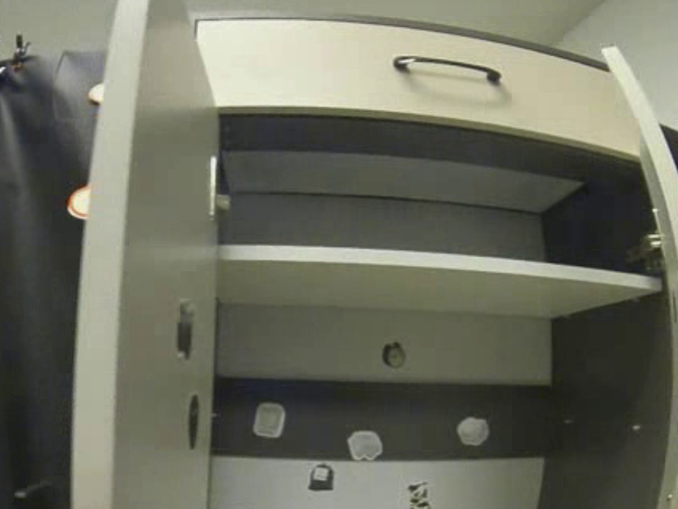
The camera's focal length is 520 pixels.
What's the distance between the surface at column 181, row 69 and the surface at column 321, row 149?

29.8 centimetres

Between the surface at column 240, row 431 and the surface at column 141, row 19, which is at greater depth?

the surface at column 240, row 431

distance from the surface at column 141, row 19 to the surface at column 123, row 316?

14.7 centimetres

From where this photo was taken, how far away is the surface at column 321, row 149?

55.7 centimetres

Quick one: depth of the surface at column 359, row 343?

67.0 centimetres

The surface at column 236, row 21 is how far from the surface at column 240, row 431?

56.4 centimetres

Out of the surface at column 123, row 316 and the surface at column 236, row 21, which is closer in?

the surface at column 123, row 316

